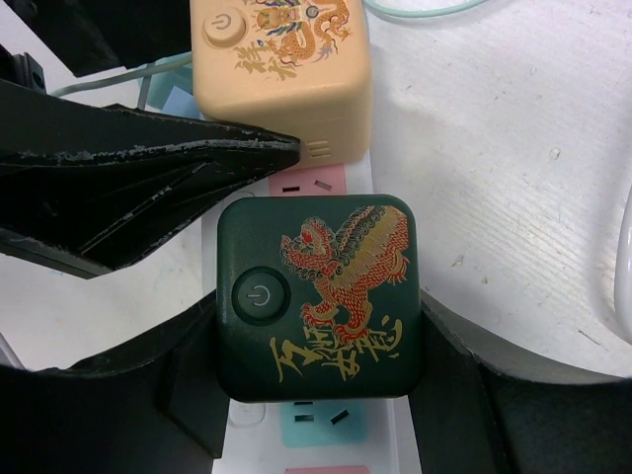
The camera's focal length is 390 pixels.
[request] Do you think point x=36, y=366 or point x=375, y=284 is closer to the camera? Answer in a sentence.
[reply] Of point x=36, y=366 and point x=375, y=284, the one in front from the camera's view is point x=375, y=284.
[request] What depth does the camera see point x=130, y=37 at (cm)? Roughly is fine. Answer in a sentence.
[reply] Seen from the camera, point x=130, y=37 lies at a depth of 15 cm.
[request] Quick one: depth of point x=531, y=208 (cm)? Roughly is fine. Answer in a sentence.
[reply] The z-distance from the camera to point x=531, y=208 is 18 cm.
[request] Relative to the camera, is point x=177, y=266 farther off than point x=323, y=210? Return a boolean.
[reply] true
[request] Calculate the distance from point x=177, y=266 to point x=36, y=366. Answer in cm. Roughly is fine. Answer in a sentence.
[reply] The Euclidean distance from point x=177, y=266 to point x=36, y=366 measures 17 cm.
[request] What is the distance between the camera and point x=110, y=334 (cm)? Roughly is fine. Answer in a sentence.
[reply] Point x=110, y=334 appears at a camera distance of 28 cm.
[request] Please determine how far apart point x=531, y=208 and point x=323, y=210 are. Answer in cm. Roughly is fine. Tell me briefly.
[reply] Straight-line distance, point x=531, y=208 to point x=323, y=210: 12 cm.
